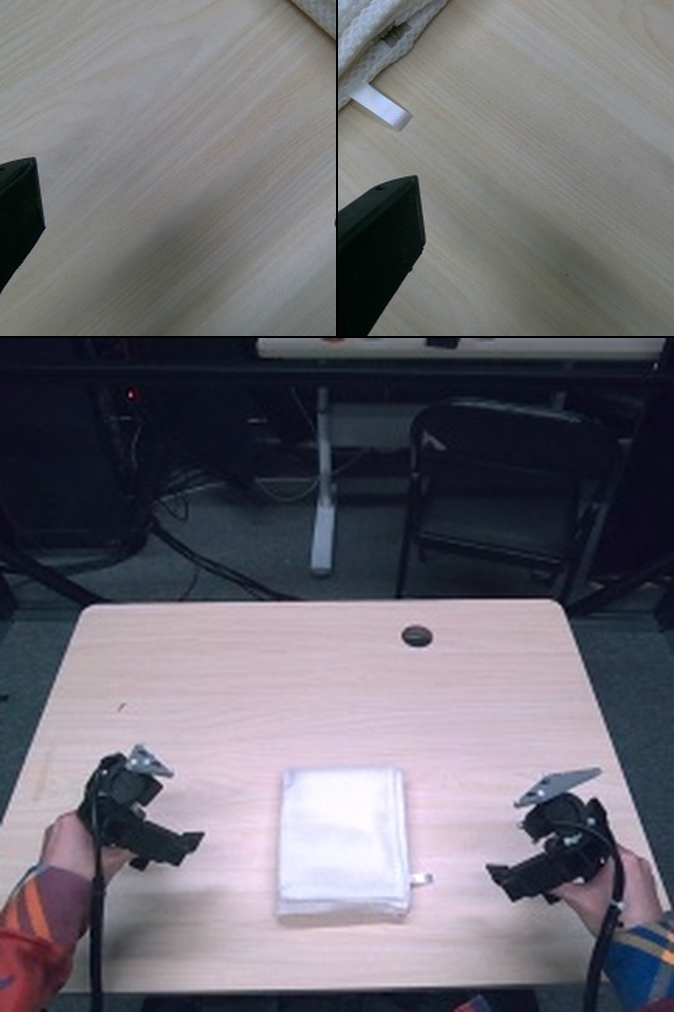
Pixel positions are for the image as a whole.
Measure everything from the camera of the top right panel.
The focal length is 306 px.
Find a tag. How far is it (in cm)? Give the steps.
Location: (382, 107)
Edges: (357, 89), (405, 124)
Size in the image = sqrt((405 - 357)**2 + (124 - 89)**2) = 59 px
Real size ~ 3.0 cm
Depth = focal length * real size / size in the image = 306 * 3.0 / 59 = 15.6 cm
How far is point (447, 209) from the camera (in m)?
0.152
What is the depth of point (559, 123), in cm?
16.3
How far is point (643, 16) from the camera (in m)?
0.179
